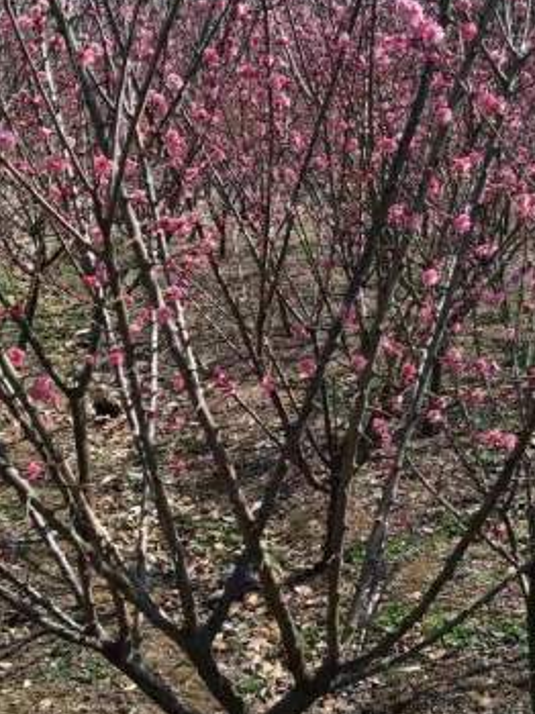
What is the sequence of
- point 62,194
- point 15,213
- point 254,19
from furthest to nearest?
point 15,213 → point 254,19 → point 62,194

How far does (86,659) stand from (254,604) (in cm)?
82

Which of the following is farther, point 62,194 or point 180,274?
point 180,274

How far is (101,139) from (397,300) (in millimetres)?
3458

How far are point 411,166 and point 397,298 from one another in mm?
931

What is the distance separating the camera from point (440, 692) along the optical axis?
405 cm

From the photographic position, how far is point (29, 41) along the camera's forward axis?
3022mm

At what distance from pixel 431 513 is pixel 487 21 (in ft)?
12.3

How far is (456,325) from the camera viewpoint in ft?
13.4

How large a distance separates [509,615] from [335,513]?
2.39m

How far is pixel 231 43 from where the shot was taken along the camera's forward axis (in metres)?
4.40

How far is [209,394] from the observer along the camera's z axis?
7.05 m

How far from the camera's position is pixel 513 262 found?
28.7 feet

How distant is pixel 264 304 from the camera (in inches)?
159

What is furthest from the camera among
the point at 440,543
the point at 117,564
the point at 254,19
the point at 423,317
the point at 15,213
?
the point at 15,213

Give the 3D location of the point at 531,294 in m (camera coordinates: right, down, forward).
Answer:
(1.77, -0.41, 8.10)

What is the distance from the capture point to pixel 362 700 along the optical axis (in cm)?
410

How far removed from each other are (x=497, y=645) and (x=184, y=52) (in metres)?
3.34

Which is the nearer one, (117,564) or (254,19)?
(117,564)

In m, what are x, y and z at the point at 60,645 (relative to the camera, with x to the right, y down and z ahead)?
(-0.77, 1.08, 4.42)

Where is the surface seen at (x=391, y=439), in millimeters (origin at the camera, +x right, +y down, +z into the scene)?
(469, 316, 4562)

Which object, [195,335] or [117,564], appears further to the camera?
[195,335]

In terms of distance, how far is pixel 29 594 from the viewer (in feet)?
6.95
